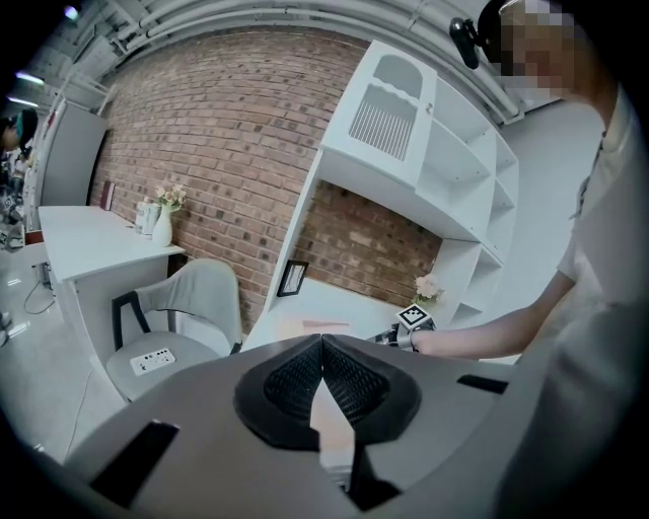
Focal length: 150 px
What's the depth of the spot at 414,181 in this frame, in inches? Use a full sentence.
From the viewpoint of this photo, the spot at 414,181 is 15.0 inches away.
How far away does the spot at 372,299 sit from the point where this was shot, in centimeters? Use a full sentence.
Seen from the camera, the spot at 372,299 lies at a depth of 72.3 centimeters.
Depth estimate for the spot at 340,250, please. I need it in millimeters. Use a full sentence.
The distance from the camera to the spot at 340,250 is 744 millimeters.
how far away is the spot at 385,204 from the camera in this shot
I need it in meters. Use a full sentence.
The spot at 385,204 has a depth from the camera of 0.615 meters.
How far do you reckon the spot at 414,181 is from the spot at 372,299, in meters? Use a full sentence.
The segment joining the spot at 414,181 and the spot at 372,299 has a length of 0.547 meters.
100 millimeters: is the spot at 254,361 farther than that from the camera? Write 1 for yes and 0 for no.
0
